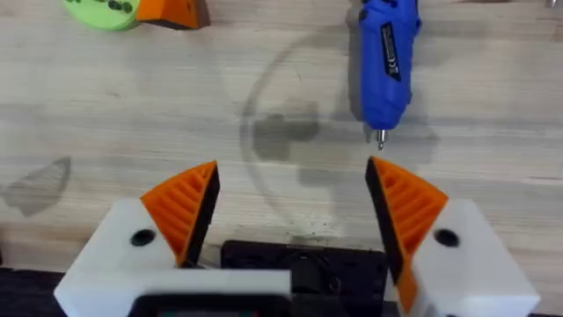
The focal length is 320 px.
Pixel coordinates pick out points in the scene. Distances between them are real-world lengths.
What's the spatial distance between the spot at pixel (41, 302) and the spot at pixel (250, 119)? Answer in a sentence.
From the spot at pixel (41, 302) to the spot at pixel (250, 119) it is 35.8 centimeters.
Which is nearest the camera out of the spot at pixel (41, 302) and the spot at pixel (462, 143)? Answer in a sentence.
Of the spot at pixel (41, 302) and the spot at pixel (462, 143), the one in front from the camera's view is the spot at pixel (462, 143).
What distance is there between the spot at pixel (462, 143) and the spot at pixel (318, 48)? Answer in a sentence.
As the crow flies, the spot at pixel (462, 143) to the spot at pixel (318, 48) is 18.4 centimeters.
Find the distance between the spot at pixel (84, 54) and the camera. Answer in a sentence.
Looking through the camera, the spot at pixel (84, 54) is about 34.3 centimeters away.
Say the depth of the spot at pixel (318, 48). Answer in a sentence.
The spot at pixel (318, 48) is at a depth of 32.8 centimeters.
